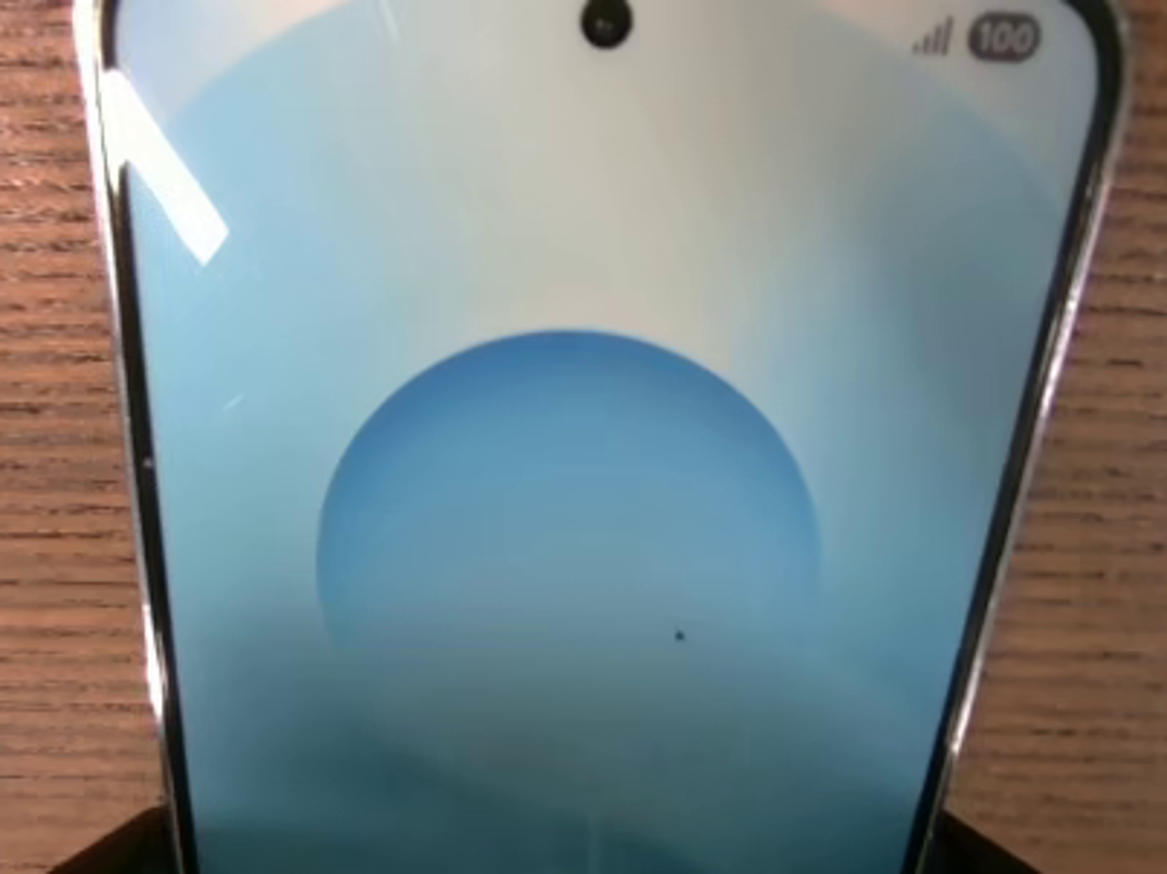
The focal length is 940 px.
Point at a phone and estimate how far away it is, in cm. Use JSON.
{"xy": [595, 273], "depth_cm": 7.4}
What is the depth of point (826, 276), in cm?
7.4
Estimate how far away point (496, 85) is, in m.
0.070
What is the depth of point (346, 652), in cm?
8.5
